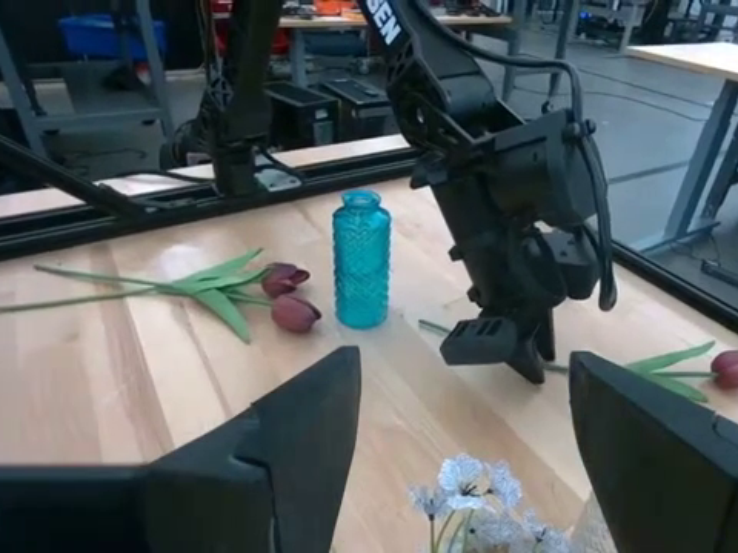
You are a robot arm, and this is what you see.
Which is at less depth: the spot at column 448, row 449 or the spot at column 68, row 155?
spot at column 448, row 449
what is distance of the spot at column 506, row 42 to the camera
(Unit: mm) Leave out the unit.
3580
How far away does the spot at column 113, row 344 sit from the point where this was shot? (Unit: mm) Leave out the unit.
487
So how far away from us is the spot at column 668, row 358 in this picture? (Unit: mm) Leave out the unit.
446
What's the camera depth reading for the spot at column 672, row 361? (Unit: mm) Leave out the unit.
447
